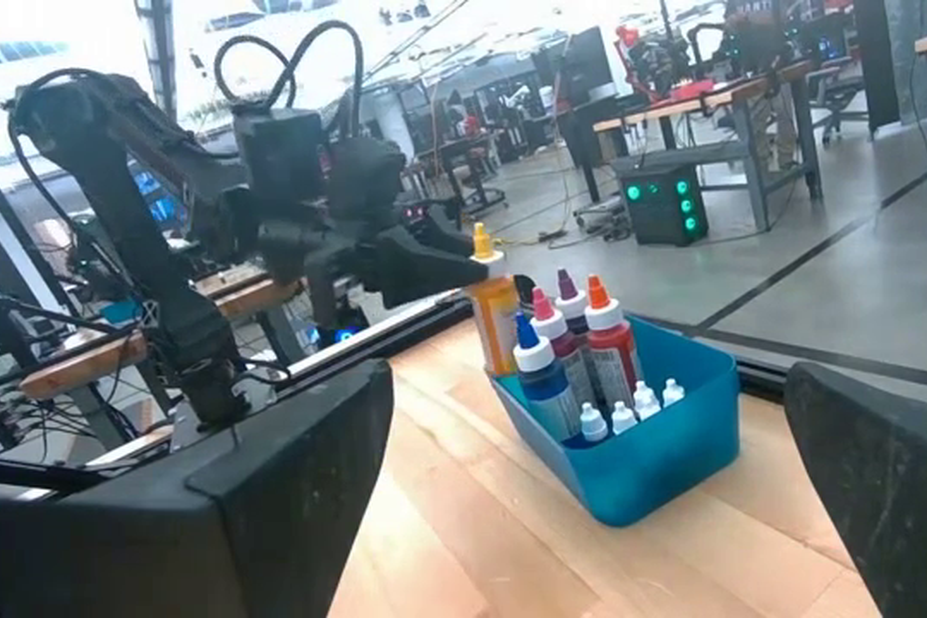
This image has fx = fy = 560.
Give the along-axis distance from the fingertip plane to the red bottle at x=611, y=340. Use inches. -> 10.1 inches
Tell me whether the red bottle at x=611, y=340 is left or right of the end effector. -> right
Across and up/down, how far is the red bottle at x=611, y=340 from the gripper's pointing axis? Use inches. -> right by 1.6 inches; down by 3.9 inches
